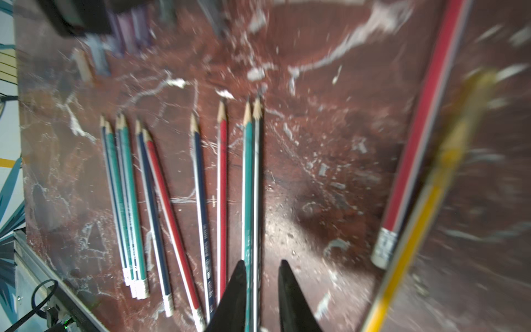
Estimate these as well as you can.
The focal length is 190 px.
In the wrist cam, what up/down offset separates the end effector's pointing axis from the blurred yellow pencil at (424, 215)? up: 2.9 cm
How far forward is the red pencil at (416, 149), measured from the fingertips along where the gripper points? 1.9 cm
In the wrist camera's image, what's the vertical gap between the red pencil at (416, 149) and the gripper's pointing direction? up: 5.4 cm
In image terms, is the red pencil at (416, 149) left of the end effector? no
